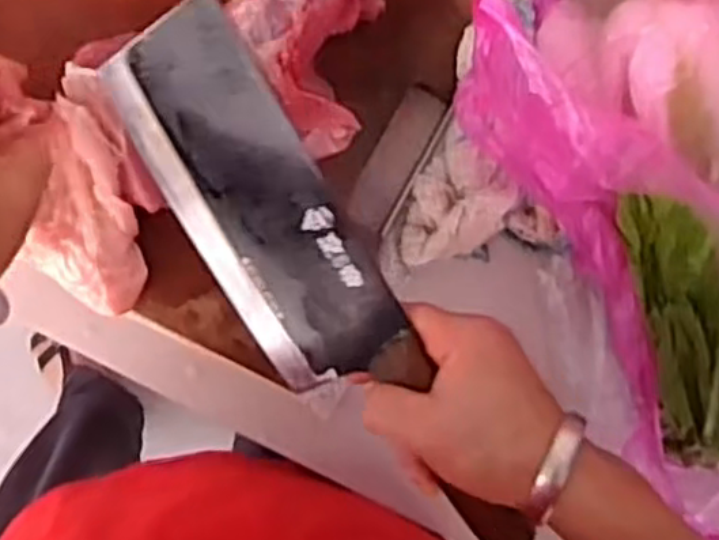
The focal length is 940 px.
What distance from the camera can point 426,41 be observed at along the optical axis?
1.785 feet

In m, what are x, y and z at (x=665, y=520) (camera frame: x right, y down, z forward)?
(0.127, 0.103, 0.389)

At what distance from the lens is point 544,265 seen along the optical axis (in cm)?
58.2

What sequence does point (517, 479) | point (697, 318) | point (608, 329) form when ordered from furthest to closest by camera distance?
1. point (608, 329)
2. point (697, 318)
3. point (517, 479)

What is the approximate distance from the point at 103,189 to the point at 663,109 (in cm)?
28.7

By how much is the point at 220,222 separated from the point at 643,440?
28.7 centimetres

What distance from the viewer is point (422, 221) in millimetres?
552

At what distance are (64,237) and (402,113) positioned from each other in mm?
209

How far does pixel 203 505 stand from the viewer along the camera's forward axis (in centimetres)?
48.6

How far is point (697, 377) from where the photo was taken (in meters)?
0.51

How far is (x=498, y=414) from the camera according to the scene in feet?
1.30

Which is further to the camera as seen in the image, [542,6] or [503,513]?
[542,6]

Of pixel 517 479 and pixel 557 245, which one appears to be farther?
pixel 557 245

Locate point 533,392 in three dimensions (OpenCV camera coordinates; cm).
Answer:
(7.5, 5.3, 40.6)

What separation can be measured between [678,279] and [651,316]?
1.05 inches

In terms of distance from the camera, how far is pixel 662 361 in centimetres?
52.3

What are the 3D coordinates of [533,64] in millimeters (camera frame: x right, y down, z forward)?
(76, -90, 413)

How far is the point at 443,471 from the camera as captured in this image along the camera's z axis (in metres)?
0.41

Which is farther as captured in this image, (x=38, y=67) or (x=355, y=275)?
(x=38, y=67)

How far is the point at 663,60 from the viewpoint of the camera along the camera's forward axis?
0.47 metres

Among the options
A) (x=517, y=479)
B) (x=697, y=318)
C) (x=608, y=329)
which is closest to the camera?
(x=517, y=479)

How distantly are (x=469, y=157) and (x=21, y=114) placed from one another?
24.2 centimetres

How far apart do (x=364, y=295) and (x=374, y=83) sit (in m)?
0.16
